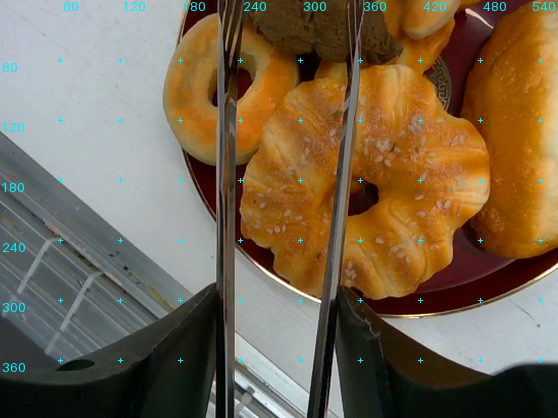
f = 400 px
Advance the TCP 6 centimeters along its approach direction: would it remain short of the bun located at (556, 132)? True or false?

true

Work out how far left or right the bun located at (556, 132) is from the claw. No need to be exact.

right 14 centimeters

